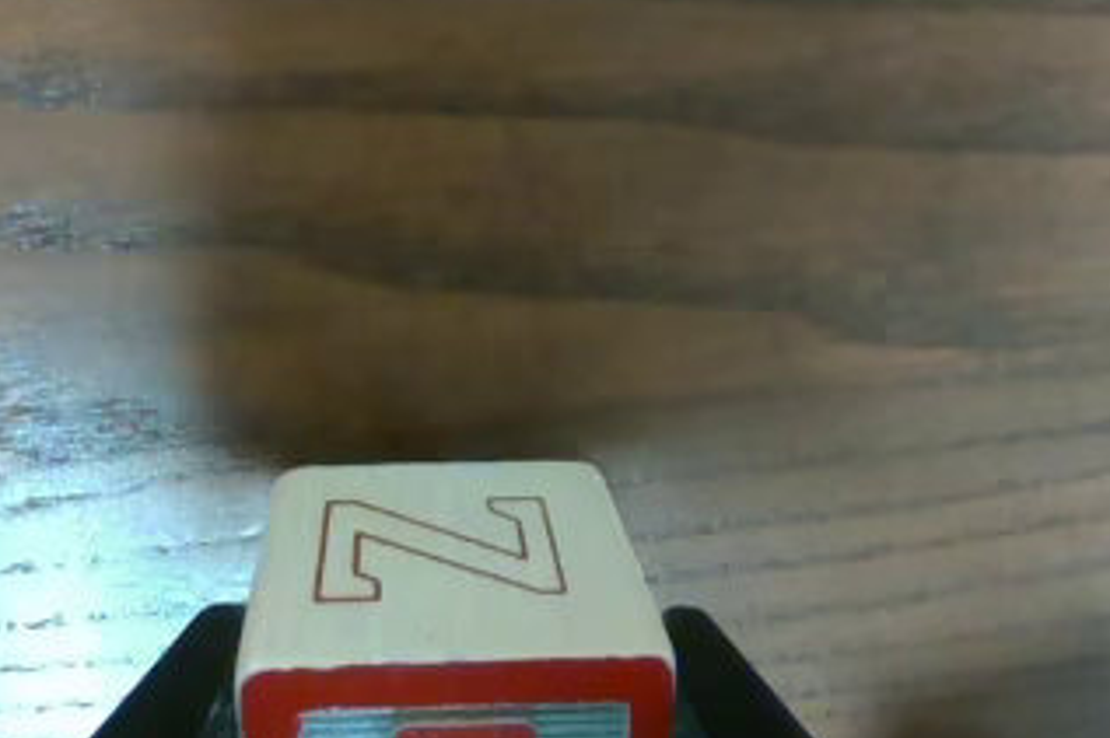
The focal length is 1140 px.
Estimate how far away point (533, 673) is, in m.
0.08
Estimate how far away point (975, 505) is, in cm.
12.0
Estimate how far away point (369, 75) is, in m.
0.11
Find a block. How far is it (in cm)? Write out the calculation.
Position in the image: (456, 652)
Endpoints: (236, 680), (674, 680)
Apparent size = 674 − 236 = 438 px
Actual size ≈ 3.0 cm
Distance = focal length × actual size / apparent size = 1140 × 3.0 / 438 = 7.8 cm
